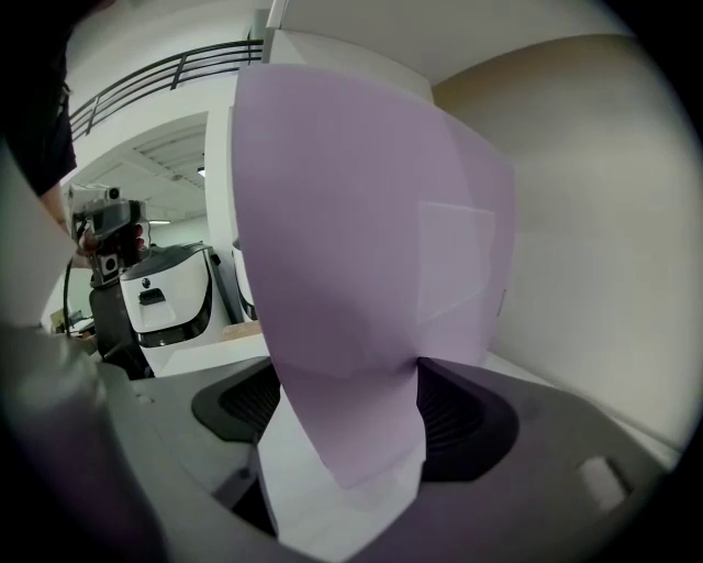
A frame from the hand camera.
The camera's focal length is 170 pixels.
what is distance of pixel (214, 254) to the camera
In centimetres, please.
106.8 centimetres.
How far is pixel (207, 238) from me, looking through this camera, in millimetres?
1150 millimetres.
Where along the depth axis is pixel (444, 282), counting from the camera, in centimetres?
8.3 centimetres.
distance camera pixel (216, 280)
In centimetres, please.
111.3 centimetres.
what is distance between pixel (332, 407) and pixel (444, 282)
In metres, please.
0.087 metres.
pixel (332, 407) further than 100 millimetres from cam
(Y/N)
N.
